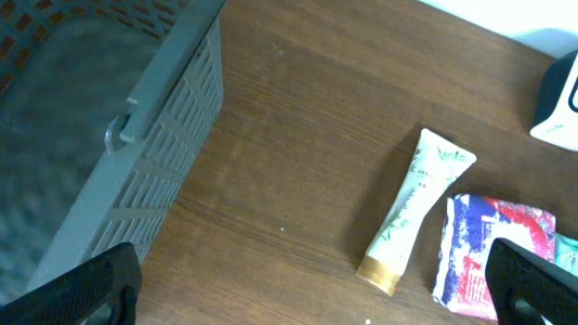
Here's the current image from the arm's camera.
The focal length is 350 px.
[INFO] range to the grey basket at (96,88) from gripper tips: 43.2 centimeters.
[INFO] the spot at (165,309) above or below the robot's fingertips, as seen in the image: Below.
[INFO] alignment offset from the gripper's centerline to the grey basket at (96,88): Left: 26.6 centimeters and down: 6.1 centimeters.
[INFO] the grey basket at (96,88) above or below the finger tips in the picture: Above.
